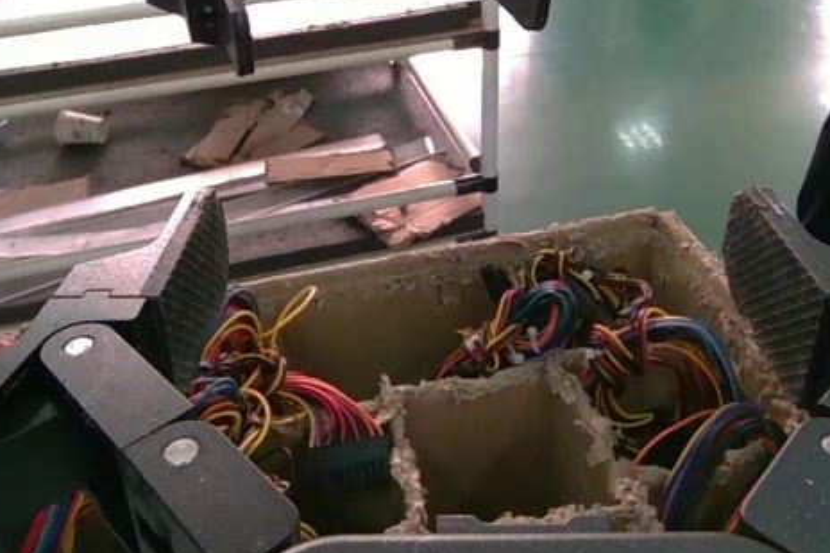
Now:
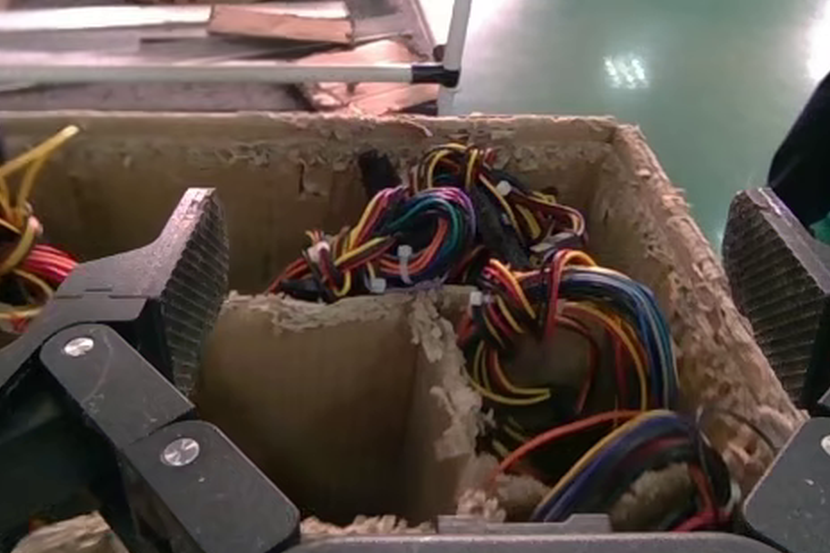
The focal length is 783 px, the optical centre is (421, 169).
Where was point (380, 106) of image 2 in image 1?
[432, 221]
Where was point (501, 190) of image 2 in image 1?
[586, 276]
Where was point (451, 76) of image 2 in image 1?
[491, 182]
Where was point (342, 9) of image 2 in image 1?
[379, 140]
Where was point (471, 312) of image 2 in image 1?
[588, 365]
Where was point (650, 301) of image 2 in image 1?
[711, 333]
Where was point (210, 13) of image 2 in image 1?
[265, 166]
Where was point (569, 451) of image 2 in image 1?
[677, 444]
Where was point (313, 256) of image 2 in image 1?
[470, 346]
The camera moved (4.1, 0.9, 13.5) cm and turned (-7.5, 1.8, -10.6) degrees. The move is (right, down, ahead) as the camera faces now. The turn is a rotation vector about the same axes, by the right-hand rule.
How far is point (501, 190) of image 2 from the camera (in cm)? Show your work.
Same point in image 1: (586, 276)
Lens distortion: small
With the camera's turn undone = (586, 276) rotated by (7.5, -1.8, 10.6) degrees = (546, 199)
Disparity in x = 546 - 501 = 45 px
Pixels from centre = 546 - 421 = 125 px
Depth = (focal length * move right - pixels from centre * move ahead) / disparity = (783 * 4.1 - 125 * 13.5) / 45 = (3210.3 - 1687.5) / 45 = 1522.8 / 45 = 33.8 cm
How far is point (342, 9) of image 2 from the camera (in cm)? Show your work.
Same point in image 1: (379, 140)
Lens distortion: small
With the camera's turn undone = (379, 140) rotated by (7.5, -1.8, 10.6) degrees = (369, 27)
Disparity in x = 369 - 342 = 27 px
Pixels from centre = 369 - 421 = -52 px
Depth = (focal length * move right - pixels from centre * move ahead) / disparity = (783 * 4.1 - (-52) * 13.5) / 27 = (3210.3 - (-702)) / 27 = 3912.3 / 27 = 144.9 cm
